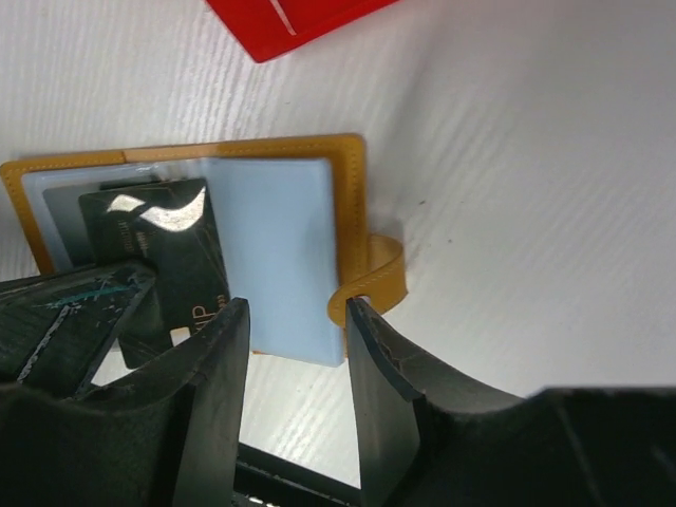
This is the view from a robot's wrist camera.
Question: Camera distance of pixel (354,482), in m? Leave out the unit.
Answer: 0.266

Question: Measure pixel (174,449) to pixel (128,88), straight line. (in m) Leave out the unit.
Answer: 0.165

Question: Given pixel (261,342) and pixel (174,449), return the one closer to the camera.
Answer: pixel (174,449)

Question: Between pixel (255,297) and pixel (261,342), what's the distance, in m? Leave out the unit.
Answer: 0.025

